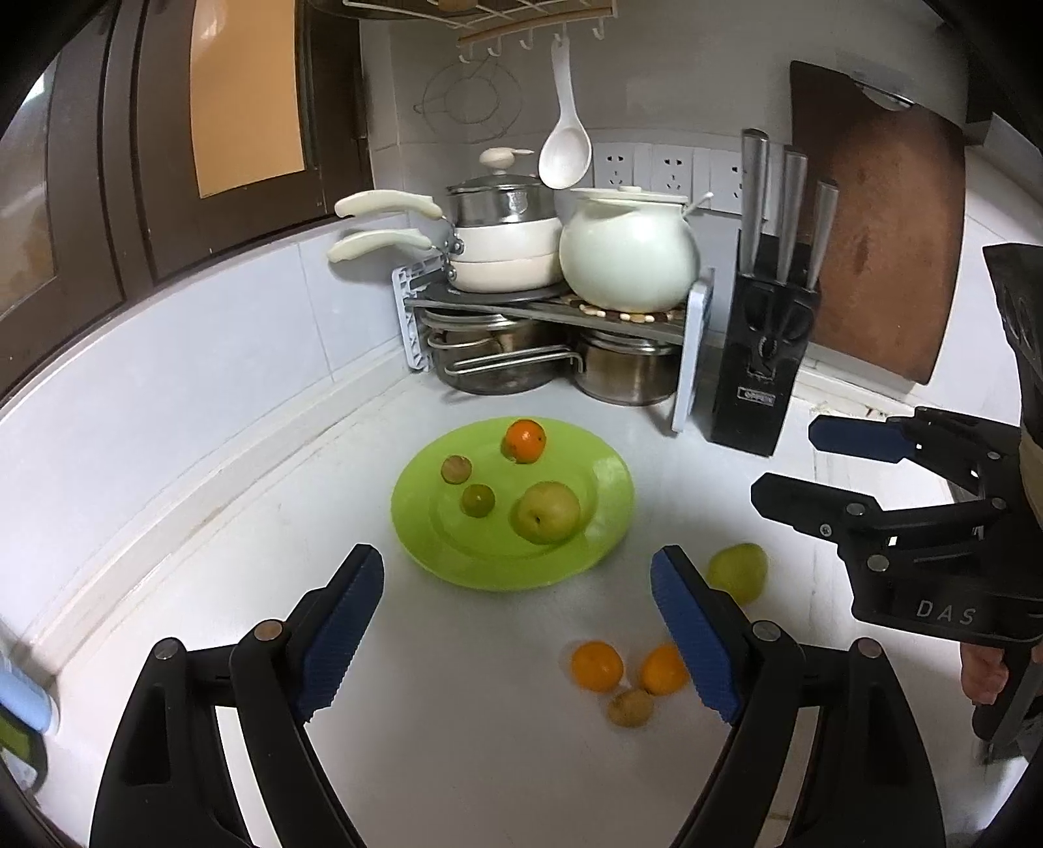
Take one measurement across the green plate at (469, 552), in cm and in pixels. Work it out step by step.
True size ~ 21.6 cm
Edges: (391, 504), (632, 504)
Size in pixels = 632 - 391 = 241 px
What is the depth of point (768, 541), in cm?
29.9
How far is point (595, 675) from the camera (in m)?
0.211
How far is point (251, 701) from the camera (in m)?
0.049
